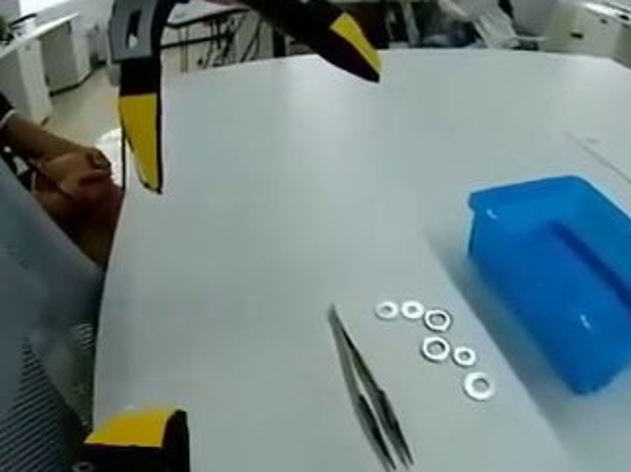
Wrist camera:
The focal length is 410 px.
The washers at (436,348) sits 0.25 m from the camera.
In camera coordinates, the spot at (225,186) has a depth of 0.42 m.
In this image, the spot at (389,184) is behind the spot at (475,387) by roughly 0.18 m.
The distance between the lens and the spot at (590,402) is 0.20 m.
